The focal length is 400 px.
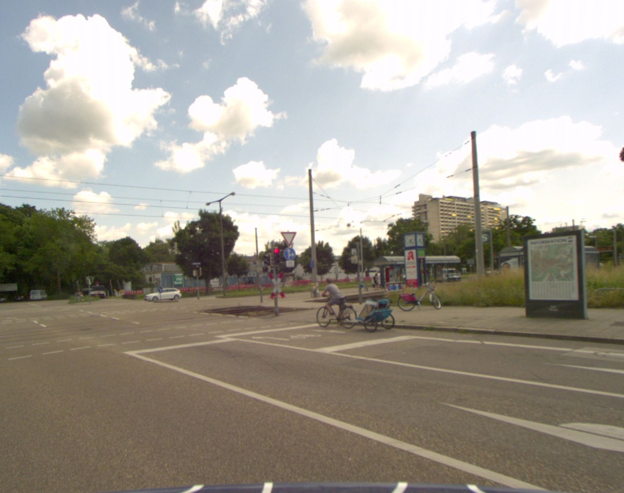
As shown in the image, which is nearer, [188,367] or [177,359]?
[188,367]

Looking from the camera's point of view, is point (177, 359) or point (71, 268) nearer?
point (177, 359)

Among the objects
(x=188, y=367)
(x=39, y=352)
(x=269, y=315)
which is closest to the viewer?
(x=188, y=367)

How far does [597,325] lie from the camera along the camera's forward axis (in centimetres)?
1098

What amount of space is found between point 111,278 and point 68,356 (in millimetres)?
67683

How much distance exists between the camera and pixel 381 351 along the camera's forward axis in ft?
29.4

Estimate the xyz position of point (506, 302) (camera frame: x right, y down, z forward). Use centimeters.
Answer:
(699, 212, 1530)

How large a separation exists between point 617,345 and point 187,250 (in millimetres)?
49769

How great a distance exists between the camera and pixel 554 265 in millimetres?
11603

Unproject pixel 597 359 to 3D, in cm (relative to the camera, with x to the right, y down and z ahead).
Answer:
(516, 211, 775)

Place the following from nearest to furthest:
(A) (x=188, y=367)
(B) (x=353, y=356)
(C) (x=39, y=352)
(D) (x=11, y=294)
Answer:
(A) (x=188, y=367)
(B) (x=353, y=356)
(C) (x=39, y=352)
(D) (x=11, y=294)

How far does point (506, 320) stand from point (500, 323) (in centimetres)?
53

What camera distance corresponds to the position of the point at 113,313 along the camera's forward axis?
81.8 feet

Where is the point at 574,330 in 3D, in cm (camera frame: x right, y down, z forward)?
(640, 213, 1044)

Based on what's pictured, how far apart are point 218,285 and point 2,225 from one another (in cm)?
4091

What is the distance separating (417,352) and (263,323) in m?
9.16

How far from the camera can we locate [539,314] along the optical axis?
38.7 feet

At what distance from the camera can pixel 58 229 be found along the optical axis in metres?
68.4

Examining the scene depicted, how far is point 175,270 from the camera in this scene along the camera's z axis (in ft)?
250

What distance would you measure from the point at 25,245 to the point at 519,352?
80.7 m

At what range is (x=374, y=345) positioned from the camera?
10033 millimetres

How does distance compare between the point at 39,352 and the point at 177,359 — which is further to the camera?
the point at 39,352

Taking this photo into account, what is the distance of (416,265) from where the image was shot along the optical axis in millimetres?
22648
